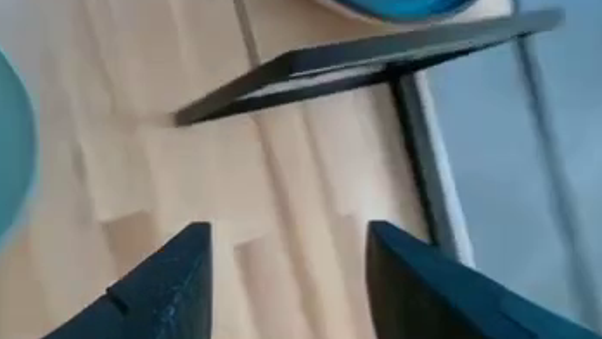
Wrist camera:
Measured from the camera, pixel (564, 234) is 1901 millimetres away.
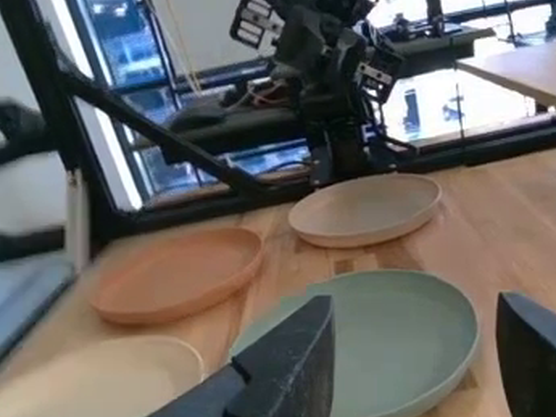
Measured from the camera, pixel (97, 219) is 771 millimetres away.
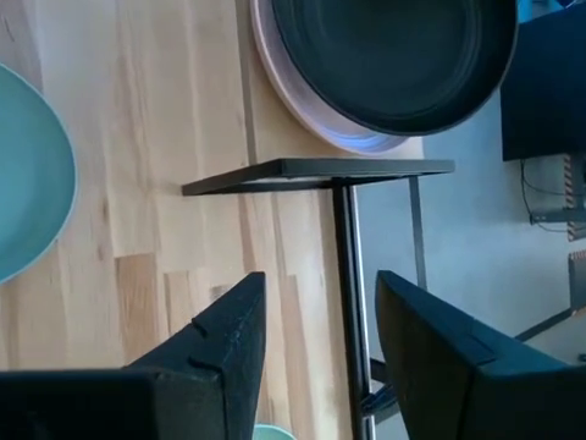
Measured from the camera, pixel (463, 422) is 65 millimetres away.
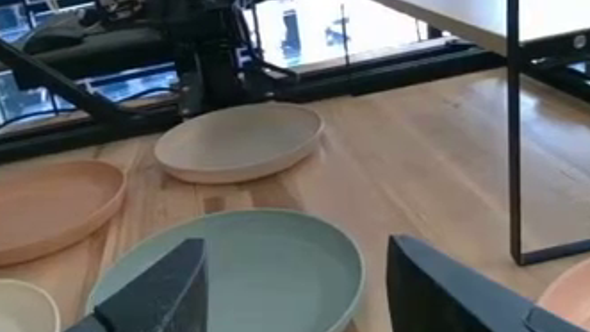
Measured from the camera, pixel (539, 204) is 456 millimetres away.
